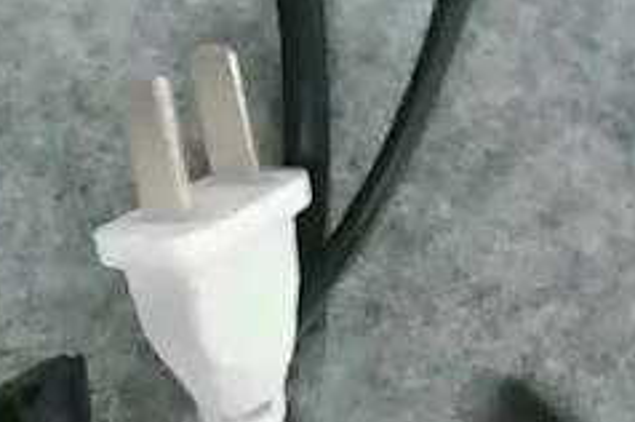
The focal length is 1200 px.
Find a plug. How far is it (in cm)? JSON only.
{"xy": [206, 249], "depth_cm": 11.9}
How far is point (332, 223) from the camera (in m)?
0.148
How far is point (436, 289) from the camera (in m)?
0.155
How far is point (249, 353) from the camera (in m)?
0.125
